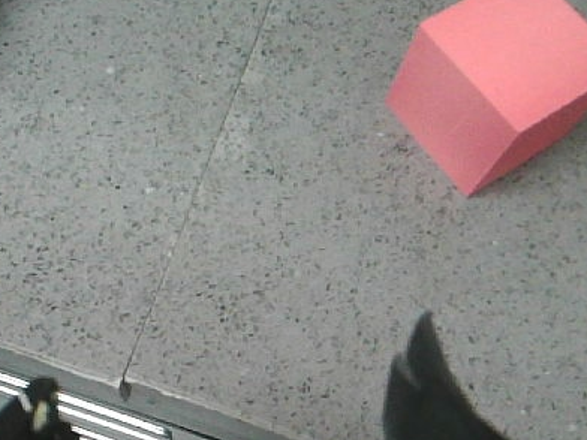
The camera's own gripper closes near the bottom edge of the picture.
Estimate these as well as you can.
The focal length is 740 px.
In the wrist-mounted camera's picture, how far above or below the tool's aim does the red cube appear, in cm?
Answer:
2.5 cm up
find the forward offset of the red cube from the fingertips along the tool axis
I need it in cm.
Answer:
20.1 cm
How far left/right must the TCP travel to sit in line with the red cube, in cm?
Answer:
11.1 cm to the right
